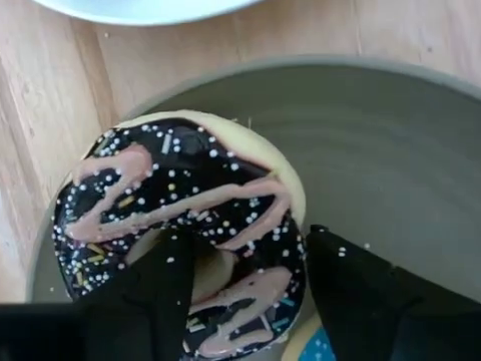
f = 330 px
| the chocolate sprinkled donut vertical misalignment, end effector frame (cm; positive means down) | -1.4 |
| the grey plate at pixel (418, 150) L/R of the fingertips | right |
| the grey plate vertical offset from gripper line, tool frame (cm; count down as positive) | -2.9 |
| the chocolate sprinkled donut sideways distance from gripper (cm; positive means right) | -1.9 |
